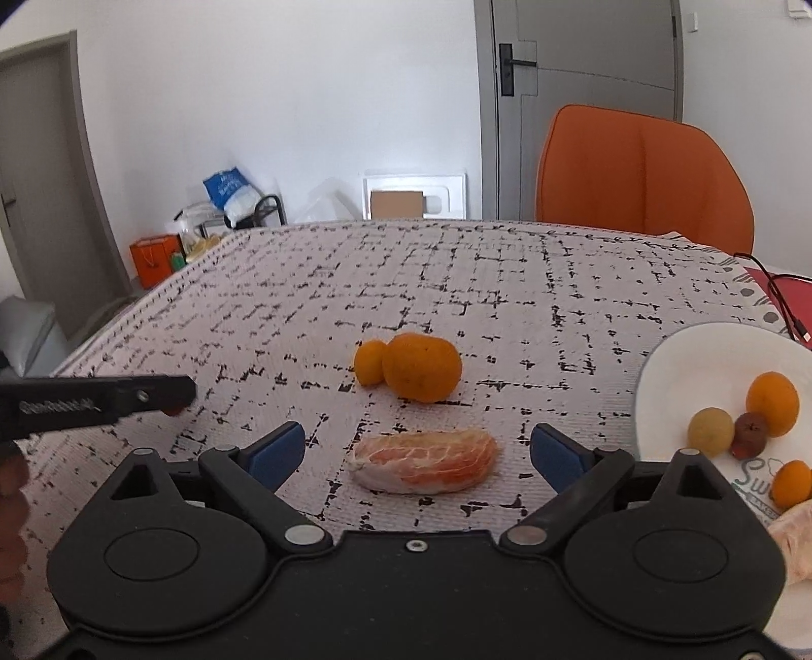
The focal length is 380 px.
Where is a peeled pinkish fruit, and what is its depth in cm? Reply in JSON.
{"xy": [438, 461], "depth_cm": 15.3}
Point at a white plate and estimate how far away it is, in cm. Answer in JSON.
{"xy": [706, 365], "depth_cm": 17.3}
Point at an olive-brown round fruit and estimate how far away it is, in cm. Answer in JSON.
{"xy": [711, 429], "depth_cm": 13.9}
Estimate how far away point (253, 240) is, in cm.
46.4
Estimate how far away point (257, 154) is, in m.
1.64
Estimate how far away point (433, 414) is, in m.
0.20
